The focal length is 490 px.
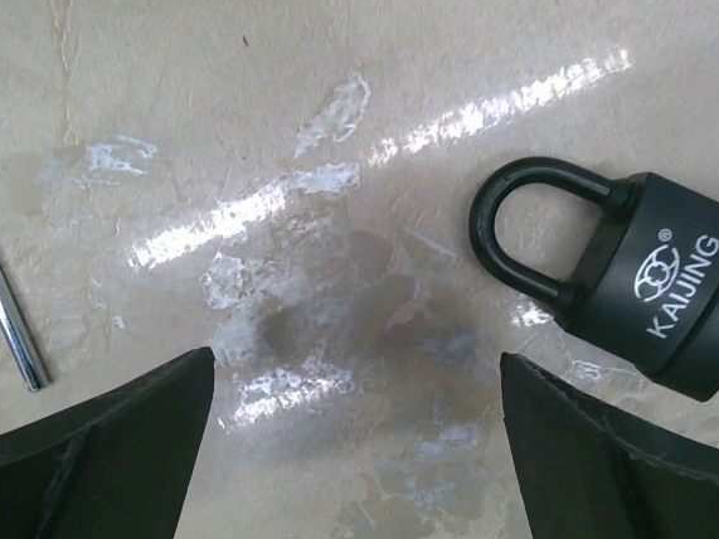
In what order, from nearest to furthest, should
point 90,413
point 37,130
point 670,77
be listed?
point 90,413 → point 670,77 → point 37,130

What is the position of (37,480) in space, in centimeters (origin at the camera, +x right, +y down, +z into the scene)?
(-4.7, 3.1, 7.2)

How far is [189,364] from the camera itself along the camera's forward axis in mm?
130

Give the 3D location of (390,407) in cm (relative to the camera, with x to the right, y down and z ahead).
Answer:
(1.1, 5.0, 17.5)

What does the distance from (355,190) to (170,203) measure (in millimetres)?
64

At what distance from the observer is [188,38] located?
0.162 meters

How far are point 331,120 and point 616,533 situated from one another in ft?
0.443

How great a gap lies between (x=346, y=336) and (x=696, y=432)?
0.129 metres

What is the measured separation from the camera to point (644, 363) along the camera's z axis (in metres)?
0.140

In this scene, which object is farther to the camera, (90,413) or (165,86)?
(165,86)

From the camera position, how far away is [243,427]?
0.597ft

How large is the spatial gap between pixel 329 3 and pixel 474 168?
69 mm

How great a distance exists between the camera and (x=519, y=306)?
16.5cm

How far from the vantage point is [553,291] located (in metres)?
0.149

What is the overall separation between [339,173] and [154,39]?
7.4 cm

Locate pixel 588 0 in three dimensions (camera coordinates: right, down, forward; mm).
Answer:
(70, -83, 148)

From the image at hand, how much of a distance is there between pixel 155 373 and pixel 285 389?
0.208 ft

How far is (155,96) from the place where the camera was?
0.166 meters

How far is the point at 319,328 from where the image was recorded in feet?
0.568

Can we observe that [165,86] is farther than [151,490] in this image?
Yes

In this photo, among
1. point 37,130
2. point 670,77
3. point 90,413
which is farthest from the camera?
point 37,130

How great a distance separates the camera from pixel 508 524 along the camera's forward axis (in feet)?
0.586

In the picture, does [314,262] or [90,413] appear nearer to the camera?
[90,413]
